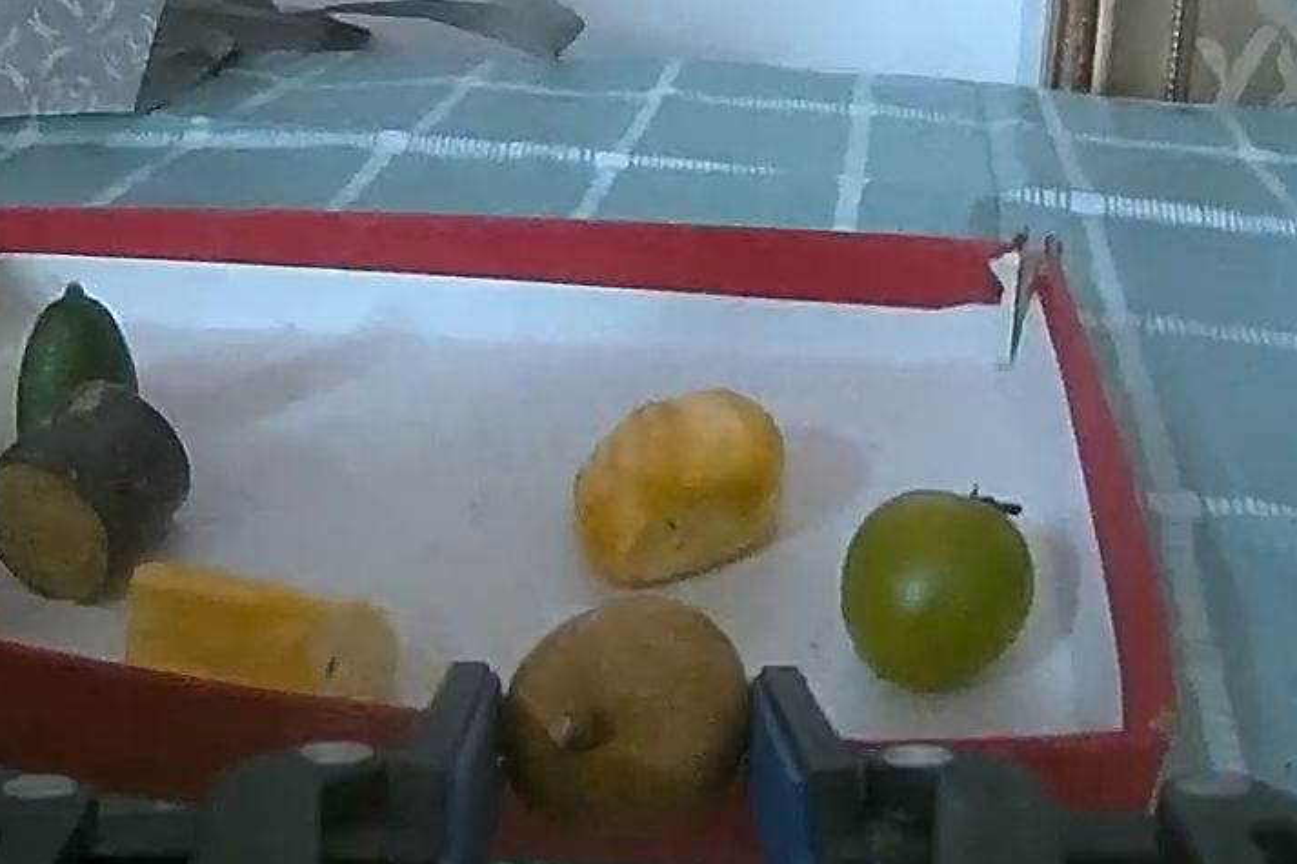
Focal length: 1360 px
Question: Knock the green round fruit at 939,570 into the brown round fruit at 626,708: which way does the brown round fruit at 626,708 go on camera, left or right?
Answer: left

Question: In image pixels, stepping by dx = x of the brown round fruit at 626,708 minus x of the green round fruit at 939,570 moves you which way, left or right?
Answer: left

